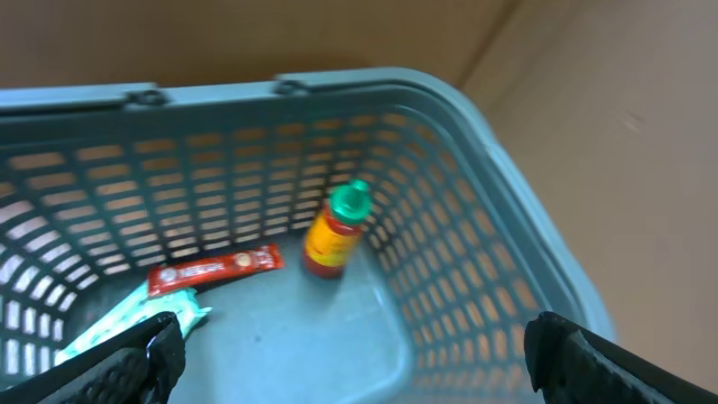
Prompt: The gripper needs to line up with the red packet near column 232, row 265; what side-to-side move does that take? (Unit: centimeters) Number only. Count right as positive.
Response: -15.0

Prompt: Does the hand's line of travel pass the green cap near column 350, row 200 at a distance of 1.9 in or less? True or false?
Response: false

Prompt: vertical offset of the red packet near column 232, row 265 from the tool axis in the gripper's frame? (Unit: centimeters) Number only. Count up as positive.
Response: -18.4

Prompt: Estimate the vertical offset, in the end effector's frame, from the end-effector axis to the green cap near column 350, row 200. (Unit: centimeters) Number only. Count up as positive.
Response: -8.1

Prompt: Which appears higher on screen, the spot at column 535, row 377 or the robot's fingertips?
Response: the robot's fingertips

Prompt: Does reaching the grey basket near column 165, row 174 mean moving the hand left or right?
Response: left

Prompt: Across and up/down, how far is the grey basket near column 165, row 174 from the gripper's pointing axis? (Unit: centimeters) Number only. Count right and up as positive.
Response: -16.4, -4.1

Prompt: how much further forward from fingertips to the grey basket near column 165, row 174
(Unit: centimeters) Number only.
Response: 21.4

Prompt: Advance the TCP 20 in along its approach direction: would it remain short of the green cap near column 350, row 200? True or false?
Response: false

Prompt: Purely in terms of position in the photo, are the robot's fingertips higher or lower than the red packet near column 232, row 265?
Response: lower

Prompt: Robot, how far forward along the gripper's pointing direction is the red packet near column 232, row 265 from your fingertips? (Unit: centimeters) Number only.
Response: 28.2

